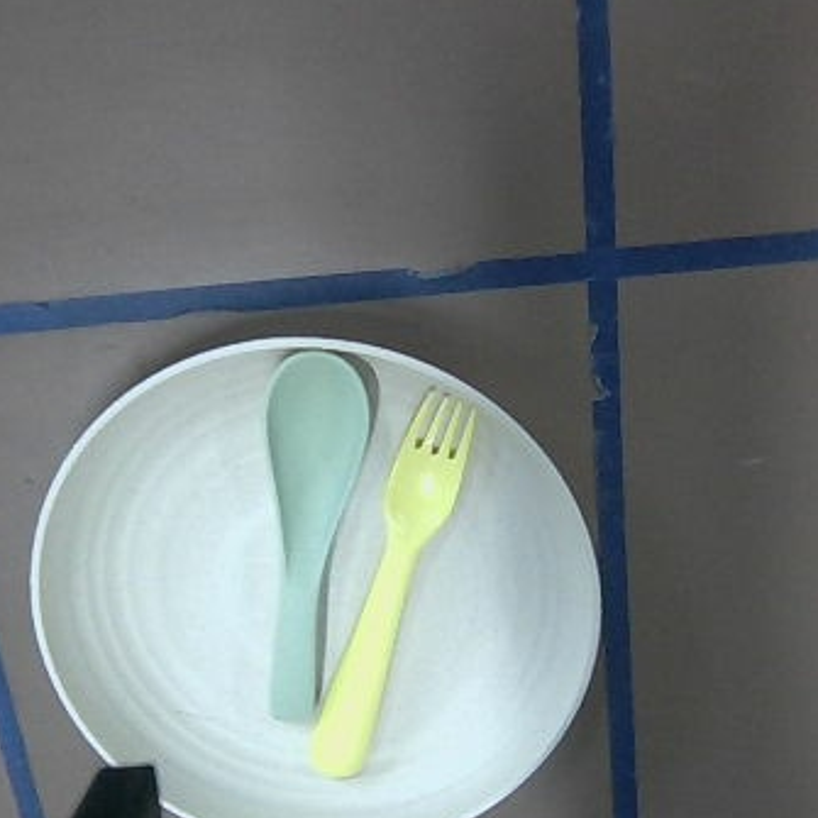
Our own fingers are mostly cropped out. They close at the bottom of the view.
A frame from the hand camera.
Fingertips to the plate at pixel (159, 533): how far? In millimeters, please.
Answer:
273
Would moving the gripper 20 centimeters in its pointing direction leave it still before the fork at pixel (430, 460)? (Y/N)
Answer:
Y
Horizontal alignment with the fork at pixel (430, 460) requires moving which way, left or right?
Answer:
left
